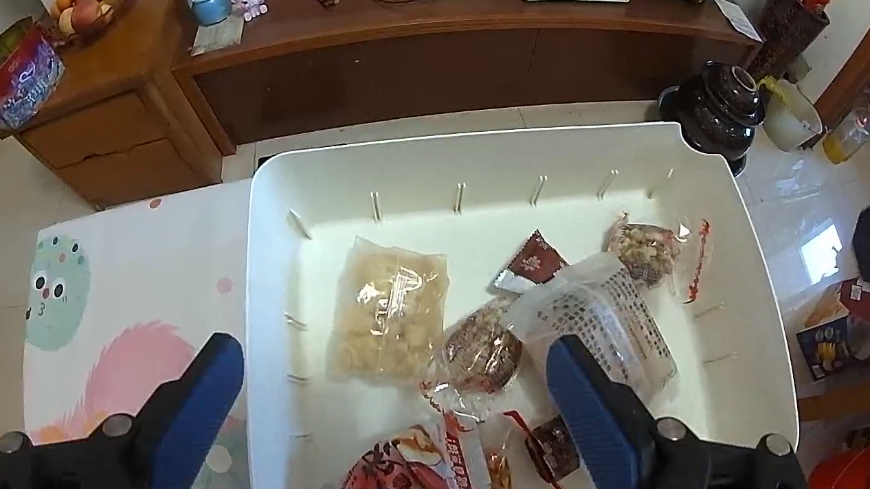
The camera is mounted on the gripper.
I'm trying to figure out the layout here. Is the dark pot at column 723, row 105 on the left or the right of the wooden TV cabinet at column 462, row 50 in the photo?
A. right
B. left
A. right
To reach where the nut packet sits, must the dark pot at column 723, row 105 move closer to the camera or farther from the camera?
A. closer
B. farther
A. closer
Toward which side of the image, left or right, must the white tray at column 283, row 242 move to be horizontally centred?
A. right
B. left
A. right
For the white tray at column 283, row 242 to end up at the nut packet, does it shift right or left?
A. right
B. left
A. right
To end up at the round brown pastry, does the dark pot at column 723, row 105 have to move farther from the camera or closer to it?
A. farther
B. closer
B. closer
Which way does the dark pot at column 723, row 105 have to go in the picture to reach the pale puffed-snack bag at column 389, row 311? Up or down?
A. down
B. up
A. down
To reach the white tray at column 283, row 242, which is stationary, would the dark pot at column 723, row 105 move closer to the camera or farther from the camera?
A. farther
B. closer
B. closer
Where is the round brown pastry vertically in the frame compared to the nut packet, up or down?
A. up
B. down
B. down
